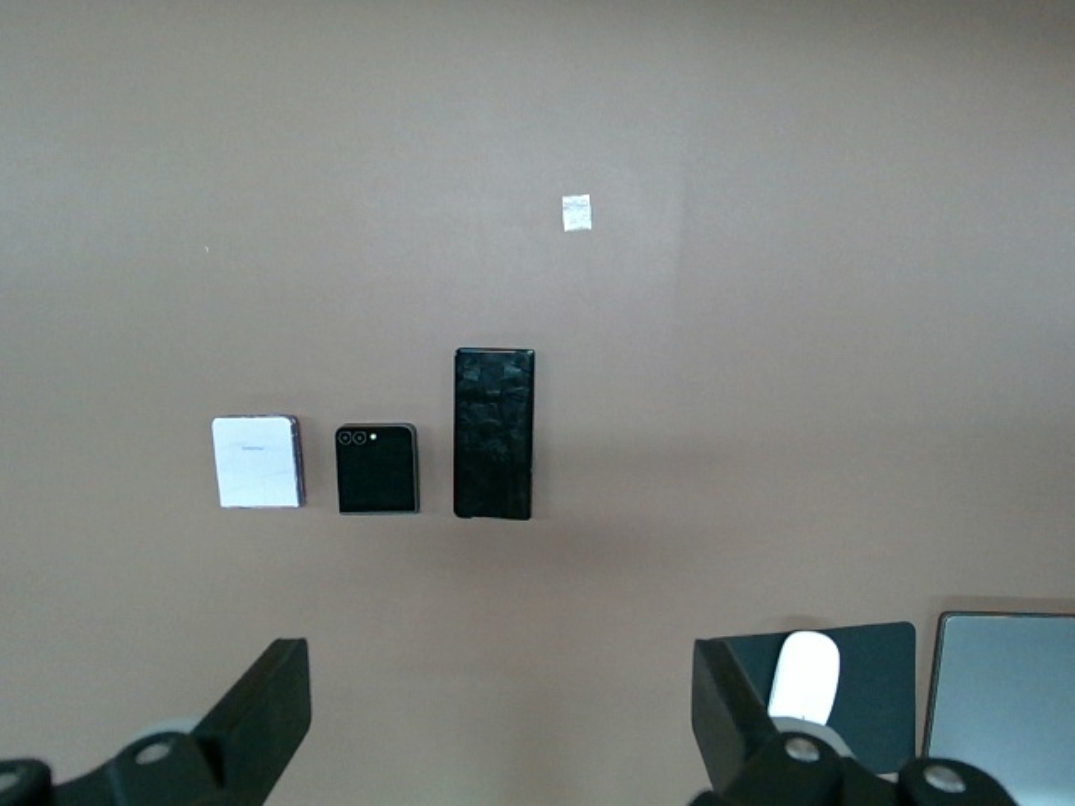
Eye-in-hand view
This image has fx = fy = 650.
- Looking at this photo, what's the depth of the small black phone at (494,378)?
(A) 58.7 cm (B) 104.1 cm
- (A) 58.7 cm
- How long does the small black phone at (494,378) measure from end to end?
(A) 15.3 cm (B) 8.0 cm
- (A) 15.3 cm
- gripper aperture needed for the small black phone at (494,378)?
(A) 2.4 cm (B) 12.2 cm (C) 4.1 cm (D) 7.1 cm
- (D) 7.1 cm
